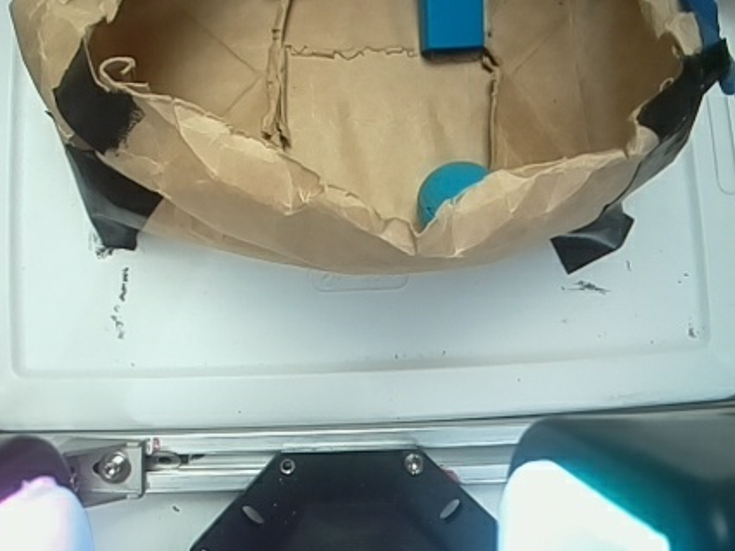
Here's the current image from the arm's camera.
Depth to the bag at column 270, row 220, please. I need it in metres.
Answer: 0.168
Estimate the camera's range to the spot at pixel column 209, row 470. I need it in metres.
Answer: 0.272
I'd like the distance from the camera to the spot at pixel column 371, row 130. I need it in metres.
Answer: 0.291
